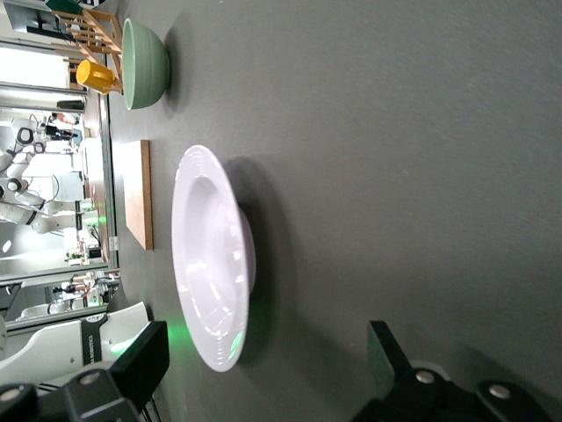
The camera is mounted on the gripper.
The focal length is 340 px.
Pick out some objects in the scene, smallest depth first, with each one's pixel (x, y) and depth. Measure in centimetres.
- green bowl: [145, 58], 48.3 cm
- wooden cutting board: [136, 173], 76.7 cm
- yellow mug: [94, 76], 89.3 cm
- wooden dish rack: [94, 32], 99.0 cm

